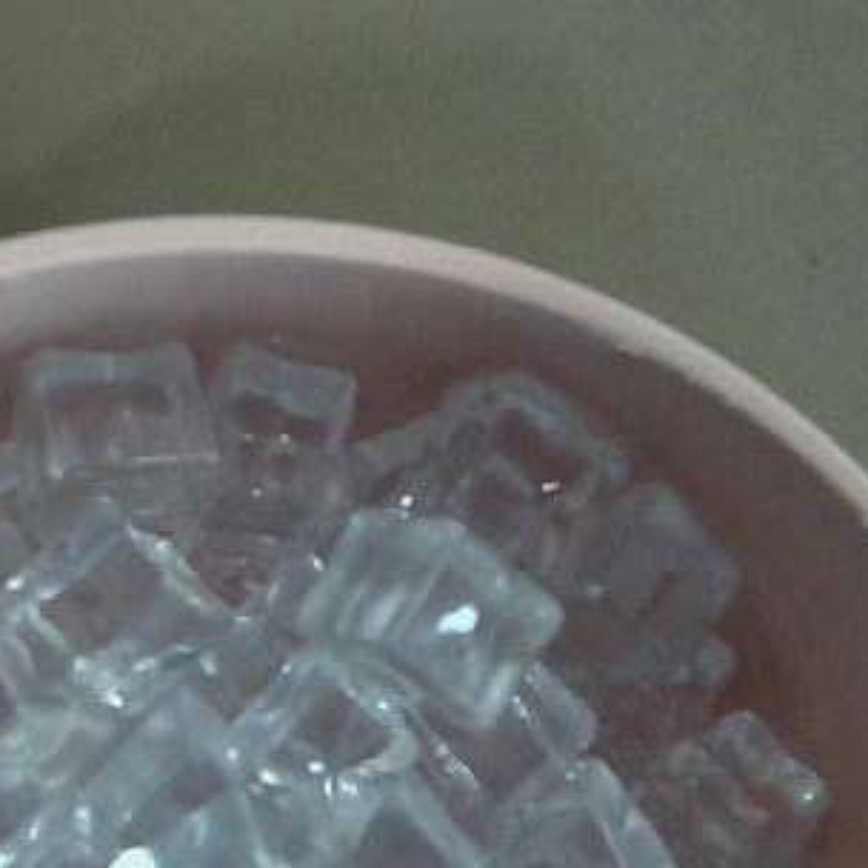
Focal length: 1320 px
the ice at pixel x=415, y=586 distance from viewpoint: 16.5 cm
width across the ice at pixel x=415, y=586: 1.8 cm
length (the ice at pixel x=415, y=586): 2.9 cm
